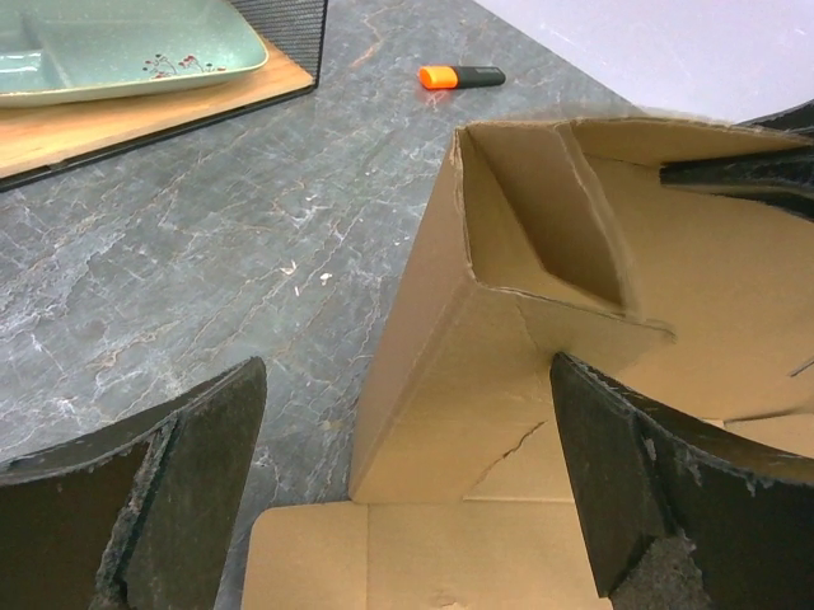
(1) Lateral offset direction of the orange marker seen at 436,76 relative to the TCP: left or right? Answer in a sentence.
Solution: To grasp the orange marker seen at 436,76, the jaws have to slide right.
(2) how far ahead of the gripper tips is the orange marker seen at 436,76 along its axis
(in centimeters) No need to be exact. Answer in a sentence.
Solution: Counting only the direction the gripper points, the orange marker seen at 436,76 is ahead of the jaw tips by 42 cm.
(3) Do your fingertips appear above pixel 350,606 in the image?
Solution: Yes.
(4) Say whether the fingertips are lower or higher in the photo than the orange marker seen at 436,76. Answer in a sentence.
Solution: The fingertips are lower in the photo.
